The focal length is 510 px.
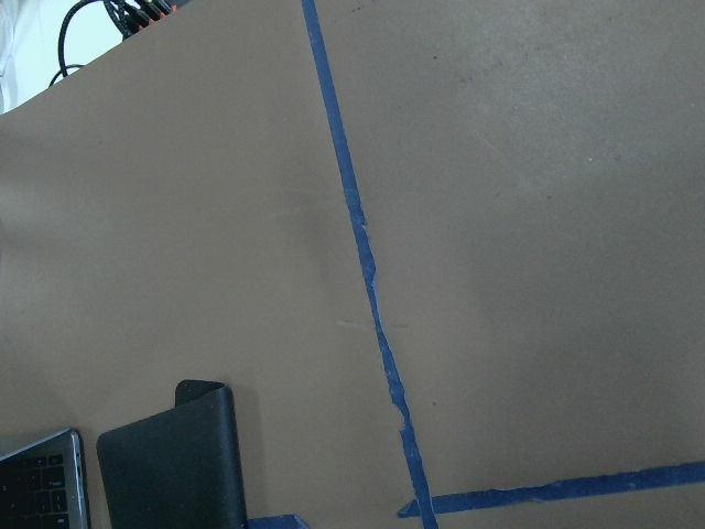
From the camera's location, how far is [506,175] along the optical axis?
30.3 cm

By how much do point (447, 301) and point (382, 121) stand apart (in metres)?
0.126

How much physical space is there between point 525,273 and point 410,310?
0.073 m

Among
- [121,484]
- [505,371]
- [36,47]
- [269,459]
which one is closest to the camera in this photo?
[505,371]

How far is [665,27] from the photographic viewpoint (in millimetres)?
276

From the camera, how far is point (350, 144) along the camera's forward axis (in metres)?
0.347

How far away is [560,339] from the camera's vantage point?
28.4 centimetres

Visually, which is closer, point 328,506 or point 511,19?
point 511,19

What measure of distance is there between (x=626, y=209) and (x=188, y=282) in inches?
11.88

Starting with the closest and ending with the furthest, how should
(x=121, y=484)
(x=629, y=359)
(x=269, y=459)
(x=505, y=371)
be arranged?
(x=629, y=359) → (x=505, y=371) → (x=269, y=459) → (x=121, y=484)

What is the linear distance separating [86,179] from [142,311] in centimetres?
13.6

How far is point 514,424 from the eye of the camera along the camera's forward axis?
0.951 feet

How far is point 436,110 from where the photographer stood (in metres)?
0.324

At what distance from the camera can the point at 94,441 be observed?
16.42 inches

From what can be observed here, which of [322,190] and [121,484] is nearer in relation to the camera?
[322,190]

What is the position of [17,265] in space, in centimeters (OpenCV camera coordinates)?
(-31.5, 0.2, 47.5)

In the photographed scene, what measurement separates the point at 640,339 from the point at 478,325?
0.277 ft

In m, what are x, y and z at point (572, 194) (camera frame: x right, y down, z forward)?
(0.123, -0.039, 0.288)

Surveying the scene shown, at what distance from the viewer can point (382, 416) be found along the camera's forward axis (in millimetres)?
321

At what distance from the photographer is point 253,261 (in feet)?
1.213

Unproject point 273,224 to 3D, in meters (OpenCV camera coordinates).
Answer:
(-0.058, -0.028, 0.366)

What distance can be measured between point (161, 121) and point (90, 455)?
0.918 ft

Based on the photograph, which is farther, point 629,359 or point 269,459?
point 269,459
